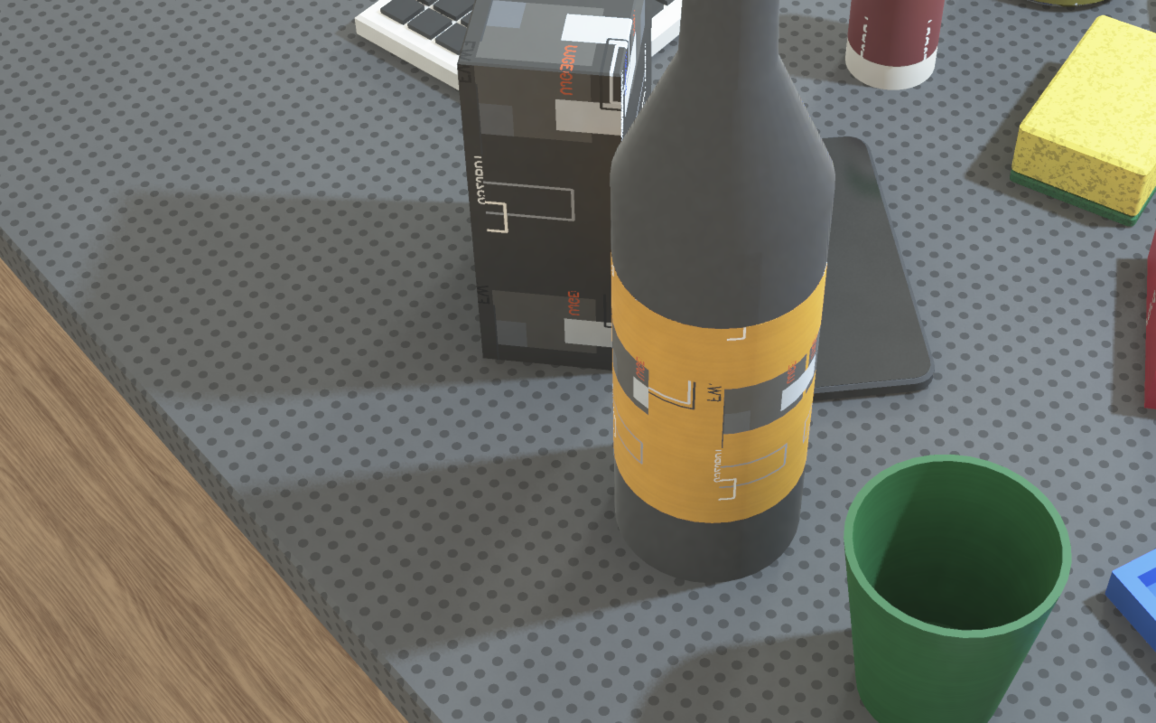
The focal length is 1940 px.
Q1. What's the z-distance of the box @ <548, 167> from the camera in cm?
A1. 76.0 centimetres.

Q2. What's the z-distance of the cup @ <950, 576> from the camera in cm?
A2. 73.4 centimetres.

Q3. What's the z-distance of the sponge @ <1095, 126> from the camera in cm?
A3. 89.1 centimetres.

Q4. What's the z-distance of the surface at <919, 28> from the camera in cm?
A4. 93.7 centimetres.

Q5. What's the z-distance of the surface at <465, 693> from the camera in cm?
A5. 74.1 centimetres.

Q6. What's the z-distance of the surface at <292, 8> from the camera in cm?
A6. 101.7 centimetres.

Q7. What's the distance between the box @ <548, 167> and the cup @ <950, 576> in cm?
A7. 22.0 centimetres.

